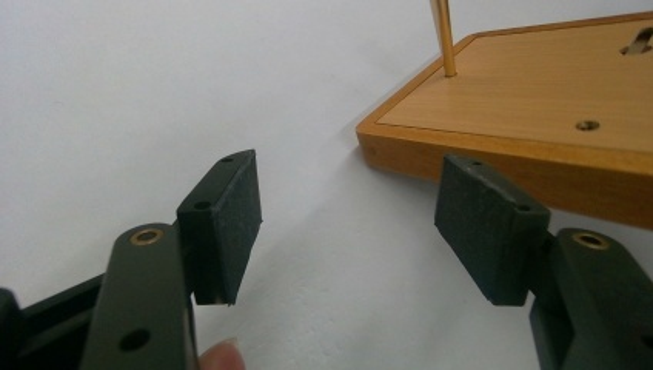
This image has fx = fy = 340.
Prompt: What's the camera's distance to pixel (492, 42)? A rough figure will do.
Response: About 0.21 m

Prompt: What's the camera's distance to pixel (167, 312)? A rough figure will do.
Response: About 0.05 m

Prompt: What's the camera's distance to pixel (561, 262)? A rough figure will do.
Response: About 0.07 m

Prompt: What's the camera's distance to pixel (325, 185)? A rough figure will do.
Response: About 0.16 m

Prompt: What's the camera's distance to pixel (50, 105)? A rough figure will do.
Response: About 0.16 m

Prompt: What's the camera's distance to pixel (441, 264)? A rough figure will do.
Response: About 0.15 m

